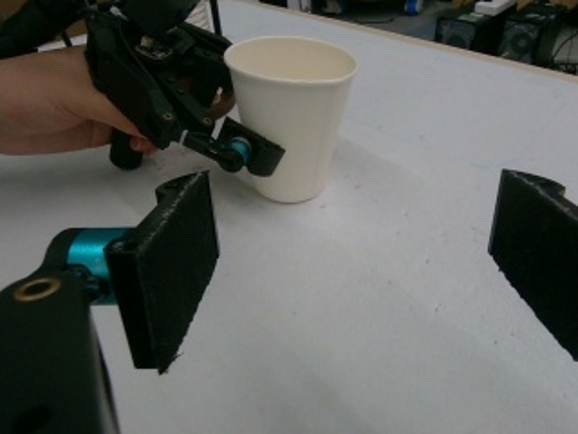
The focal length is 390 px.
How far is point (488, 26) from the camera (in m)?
1.525
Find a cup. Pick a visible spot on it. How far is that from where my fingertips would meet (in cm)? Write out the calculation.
Where the fingertips would meet: at (353, 239), depth ≈ 11.2 cm
Cup: at (282, 114), depth ≈ 22.3 cm
Forward = object depth − fingertip depth = 22.3 − 11.2 = 11.1 cm
Right of the fingertips ≈ -3.2 cm
Down from the fingertips ≈ -6.4 cm
Straight-line distance = √(forward² + right² + down²) = √(11.1² + (-3.2)² + (-6.4)²) = 13.2 cm
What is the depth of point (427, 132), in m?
0.337
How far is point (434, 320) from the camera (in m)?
0.201
